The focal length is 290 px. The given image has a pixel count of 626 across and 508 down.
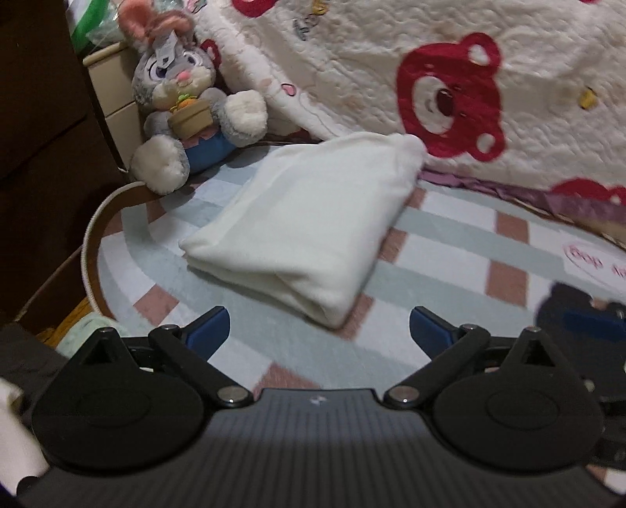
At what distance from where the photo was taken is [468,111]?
1.425 ft

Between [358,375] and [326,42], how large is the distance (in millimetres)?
583

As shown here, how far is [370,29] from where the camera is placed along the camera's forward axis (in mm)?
429

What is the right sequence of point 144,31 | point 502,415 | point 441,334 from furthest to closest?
point 144,31 > point 441,334 > point 502,415

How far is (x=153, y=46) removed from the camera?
453 millimetres

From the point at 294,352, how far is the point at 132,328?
0.247 metres

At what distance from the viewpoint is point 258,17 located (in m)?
0.515

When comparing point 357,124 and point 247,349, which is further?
point 357,124

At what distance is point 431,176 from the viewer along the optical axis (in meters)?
0.543

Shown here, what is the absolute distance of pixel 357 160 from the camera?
0.460 metres

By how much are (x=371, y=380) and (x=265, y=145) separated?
59.1cm

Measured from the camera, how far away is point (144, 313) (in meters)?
0.375

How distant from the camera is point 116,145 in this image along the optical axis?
0.568m

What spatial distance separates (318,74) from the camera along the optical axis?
0.548 m

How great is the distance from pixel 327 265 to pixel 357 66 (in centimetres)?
41.5

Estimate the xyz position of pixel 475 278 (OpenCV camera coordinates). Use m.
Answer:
(0.224, 0.053, 0.368)

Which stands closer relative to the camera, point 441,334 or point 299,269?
point 441,334

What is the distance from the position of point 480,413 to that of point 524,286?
0.397 meters

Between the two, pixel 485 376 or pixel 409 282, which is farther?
pixel 409 282

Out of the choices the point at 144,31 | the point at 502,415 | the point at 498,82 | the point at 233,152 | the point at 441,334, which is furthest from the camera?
the point at 233,152

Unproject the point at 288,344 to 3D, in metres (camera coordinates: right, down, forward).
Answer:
(-0.034, 0.123, 0.332)

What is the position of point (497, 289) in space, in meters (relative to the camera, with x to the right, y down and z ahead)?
(0.252, 0.068, 0.349)

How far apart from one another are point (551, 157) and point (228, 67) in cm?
71.4
